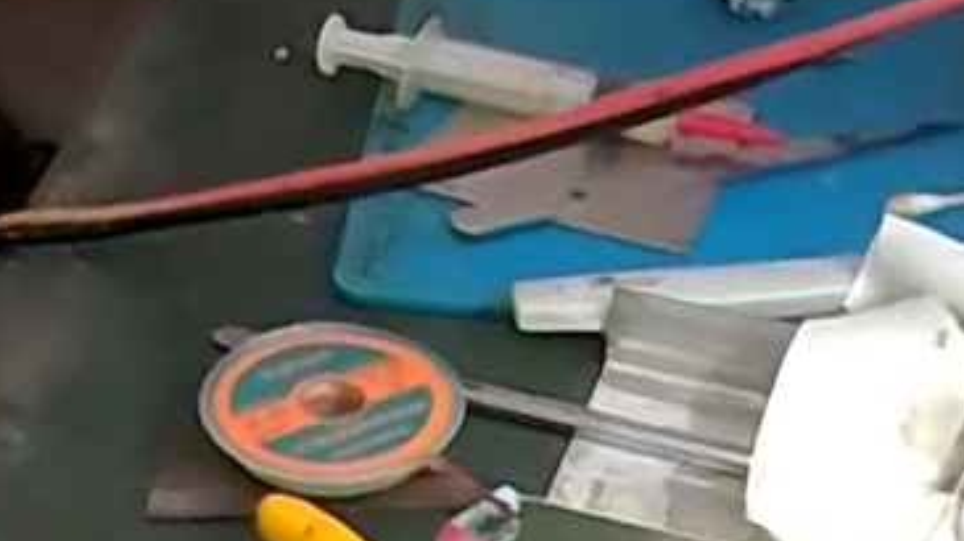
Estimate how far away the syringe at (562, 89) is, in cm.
37.6
